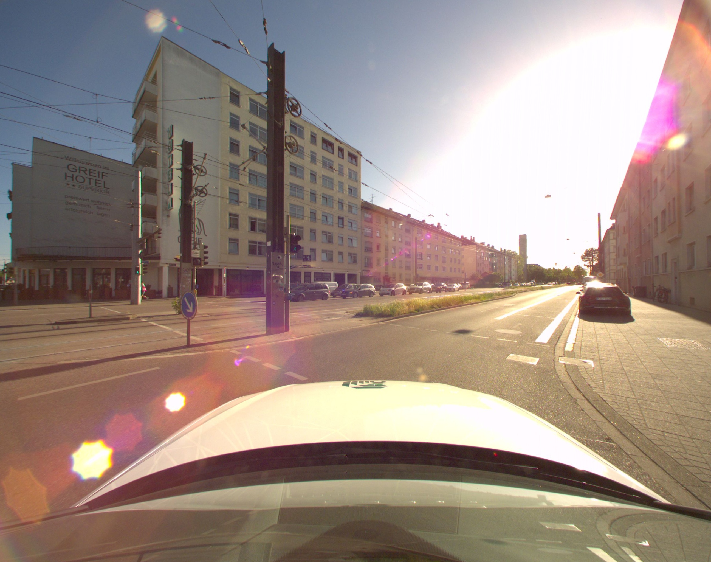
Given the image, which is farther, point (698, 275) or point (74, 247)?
point (74, 247)

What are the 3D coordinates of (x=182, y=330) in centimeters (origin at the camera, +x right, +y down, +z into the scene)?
(-542, 154, 809)

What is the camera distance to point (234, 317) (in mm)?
10907

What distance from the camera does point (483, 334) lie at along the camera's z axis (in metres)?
7.61

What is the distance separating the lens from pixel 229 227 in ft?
97.9

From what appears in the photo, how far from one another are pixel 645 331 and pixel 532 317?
3.75 metres

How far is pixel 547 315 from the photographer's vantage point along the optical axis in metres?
12.6

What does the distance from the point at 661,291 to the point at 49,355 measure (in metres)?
30.7

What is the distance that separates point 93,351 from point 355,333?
19.0 feet

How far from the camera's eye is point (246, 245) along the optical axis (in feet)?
102

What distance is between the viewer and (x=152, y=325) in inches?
351

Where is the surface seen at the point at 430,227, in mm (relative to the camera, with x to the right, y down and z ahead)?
(17687, -12902, 67432)

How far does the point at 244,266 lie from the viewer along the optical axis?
31355 millimetres

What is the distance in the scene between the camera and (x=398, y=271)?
56.9m

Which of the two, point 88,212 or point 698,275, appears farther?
point 88,212

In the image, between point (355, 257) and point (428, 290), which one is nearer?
point (428, 290)

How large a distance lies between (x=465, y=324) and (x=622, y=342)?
3.95 m

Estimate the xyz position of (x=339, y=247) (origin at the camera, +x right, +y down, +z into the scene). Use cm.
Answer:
(-340, -512, 4268)

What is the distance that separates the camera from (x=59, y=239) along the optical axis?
27.9 metres

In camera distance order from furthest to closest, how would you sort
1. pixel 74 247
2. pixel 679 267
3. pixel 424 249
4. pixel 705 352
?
pixel 424 249 → pixel 74 247 → pixel 679 267 → pixel 705 352

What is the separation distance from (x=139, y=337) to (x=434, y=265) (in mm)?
68017

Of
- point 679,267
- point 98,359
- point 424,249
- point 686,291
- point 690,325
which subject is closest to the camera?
point 98,359

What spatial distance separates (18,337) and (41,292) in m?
26.3
